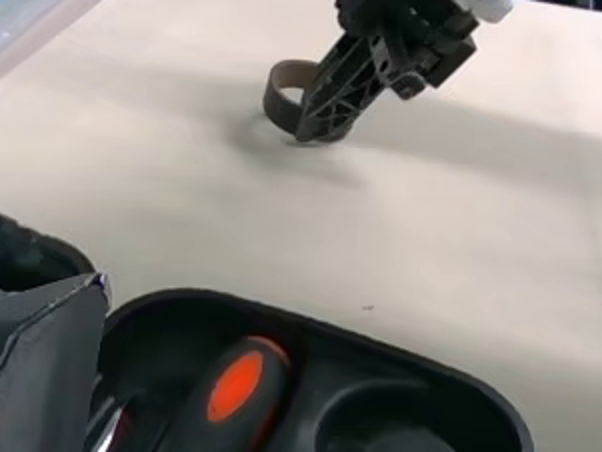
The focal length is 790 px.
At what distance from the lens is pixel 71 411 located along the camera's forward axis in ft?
0.283

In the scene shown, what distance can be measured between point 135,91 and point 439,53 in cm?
17.2

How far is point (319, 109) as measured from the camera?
1.326 ft

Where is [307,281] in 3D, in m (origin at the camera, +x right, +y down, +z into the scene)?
(0.002, 0.022, 0.314)

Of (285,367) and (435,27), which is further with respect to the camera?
(435,27)

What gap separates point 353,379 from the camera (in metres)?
0.243

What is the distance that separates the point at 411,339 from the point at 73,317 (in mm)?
215

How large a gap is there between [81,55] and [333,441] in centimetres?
31.5

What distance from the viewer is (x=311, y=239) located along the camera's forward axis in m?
0.340

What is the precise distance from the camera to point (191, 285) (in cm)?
30.2

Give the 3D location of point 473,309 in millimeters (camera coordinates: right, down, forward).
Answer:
(69, 33, 313)

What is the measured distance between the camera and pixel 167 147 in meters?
0.389

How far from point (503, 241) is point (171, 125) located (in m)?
0.177

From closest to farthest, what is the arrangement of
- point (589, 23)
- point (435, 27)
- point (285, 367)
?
point (285, 367) < point (435, 27) < point (589, 23)

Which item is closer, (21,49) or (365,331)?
(365,331)

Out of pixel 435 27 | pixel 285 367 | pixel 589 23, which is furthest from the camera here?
pixel 589 23

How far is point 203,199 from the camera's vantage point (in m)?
0.356

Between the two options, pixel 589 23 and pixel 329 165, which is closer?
pixel 329 165

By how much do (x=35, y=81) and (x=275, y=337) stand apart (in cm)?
24.9

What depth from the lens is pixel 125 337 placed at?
24.9 cm

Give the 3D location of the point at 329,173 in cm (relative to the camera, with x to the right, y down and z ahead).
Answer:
(1.3, -2.5, 38.3)

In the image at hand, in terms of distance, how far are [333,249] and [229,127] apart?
0.110 metres

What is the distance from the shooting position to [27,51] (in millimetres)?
459
